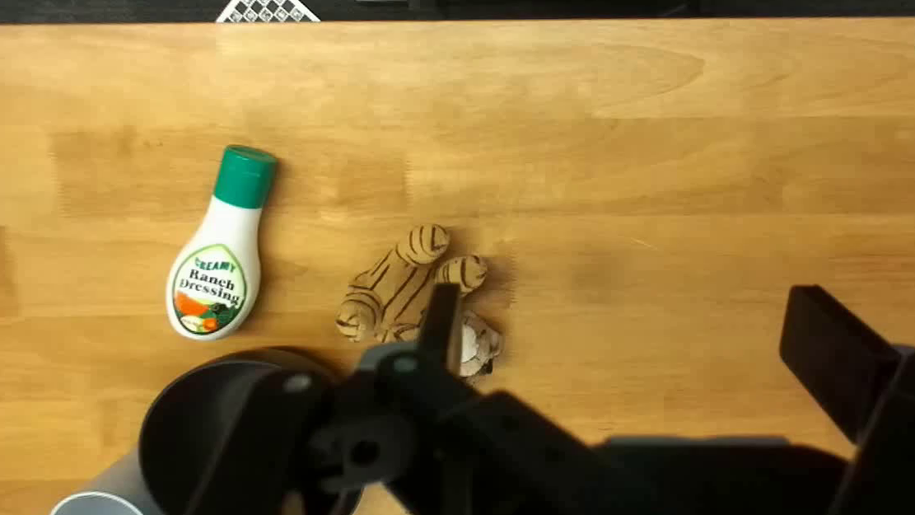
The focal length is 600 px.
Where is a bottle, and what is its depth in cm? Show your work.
Position in the image: (214, 273)
Edge pixels: (194, 338), (257, 150)
Size in the image = sqrt((257 - 194)^2 + (338 - 150)^2) = 198 px
Actual size ≈ 15.1 cm
Distance = focal length * actual size / size in the image = 600 * 15.1 / 198 = 45.8 cm
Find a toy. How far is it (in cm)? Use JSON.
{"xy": [383, 306], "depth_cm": 43.9}
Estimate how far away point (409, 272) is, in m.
0.448
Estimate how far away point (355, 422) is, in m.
0.110
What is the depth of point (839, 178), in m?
0.477
